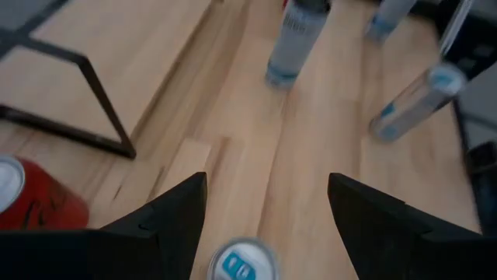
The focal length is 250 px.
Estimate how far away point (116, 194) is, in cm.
31.2
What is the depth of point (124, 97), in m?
0.326
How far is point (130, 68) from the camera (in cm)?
34.9
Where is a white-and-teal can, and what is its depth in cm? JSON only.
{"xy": [306, 12], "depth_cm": 30.9}
